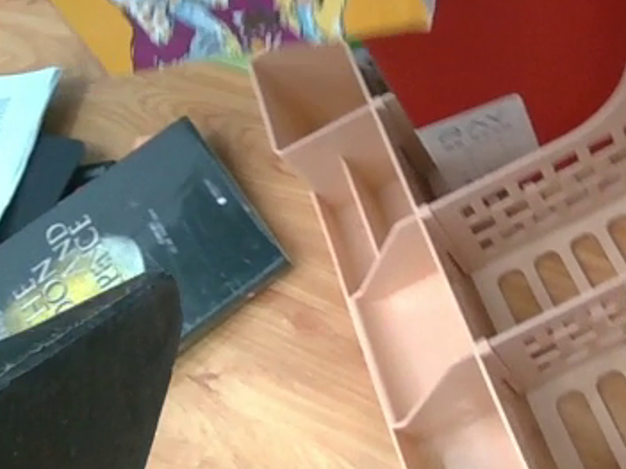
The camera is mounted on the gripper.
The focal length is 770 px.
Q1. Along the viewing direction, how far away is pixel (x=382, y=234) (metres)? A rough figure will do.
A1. About 0.46 metres

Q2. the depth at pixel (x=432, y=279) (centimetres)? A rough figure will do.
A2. About 44 centimetres

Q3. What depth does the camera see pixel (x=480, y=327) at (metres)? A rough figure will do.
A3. About 0.40 metres

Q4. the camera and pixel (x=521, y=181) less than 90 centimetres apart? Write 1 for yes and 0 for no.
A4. 1

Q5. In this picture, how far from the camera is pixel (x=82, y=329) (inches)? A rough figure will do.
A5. About 5 inches

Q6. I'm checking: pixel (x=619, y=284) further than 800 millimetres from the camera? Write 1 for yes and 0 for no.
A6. 0

